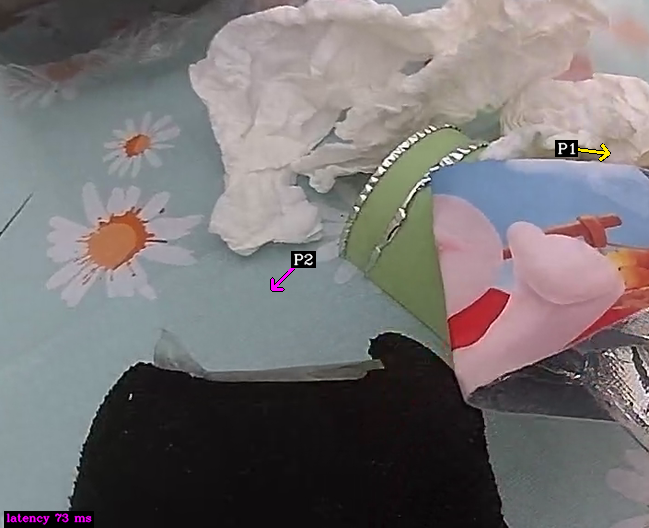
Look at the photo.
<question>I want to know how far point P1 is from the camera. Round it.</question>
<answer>The camera is 19 cm from point P1.</answer>
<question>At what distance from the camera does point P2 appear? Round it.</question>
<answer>Maybe 21 cm.</answer>
